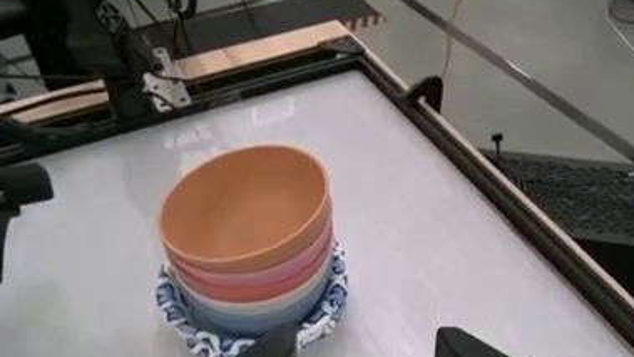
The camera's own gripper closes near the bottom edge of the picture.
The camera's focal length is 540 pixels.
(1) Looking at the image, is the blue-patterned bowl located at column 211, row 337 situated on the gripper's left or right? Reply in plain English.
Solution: Relative to the end effector, the blue-patterned bowl located at column 211, row 337 falls on the left.
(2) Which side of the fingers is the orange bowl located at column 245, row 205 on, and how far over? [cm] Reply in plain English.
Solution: To be in line with the orange bowl located at column 245, row 205, the fingertips should slide 7.3 cm to the left.
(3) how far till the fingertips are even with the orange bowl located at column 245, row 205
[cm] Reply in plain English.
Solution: In the pointing direction, the distance still to close between the jaws and the orange bowl located at column 245, row 205 is 39.5 cm.
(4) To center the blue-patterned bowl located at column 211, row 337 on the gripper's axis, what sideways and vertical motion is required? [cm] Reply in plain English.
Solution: The in-plane displacement from the gripper axis to the blue-patterned bowl located at column 211, row 337 amounts to 9.7 cm to the left and 17.4 cm down.
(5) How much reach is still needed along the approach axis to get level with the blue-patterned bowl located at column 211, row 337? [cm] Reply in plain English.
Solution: For the fingertips to be even with the blue-patterned bowl located at column 211, row 337, the arm must advance 32.1 cm.
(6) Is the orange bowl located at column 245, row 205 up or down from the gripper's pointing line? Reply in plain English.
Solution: For pointing at the orange bowl located at column 245, row 205, the required vertical shift in gripper coordinates is down.
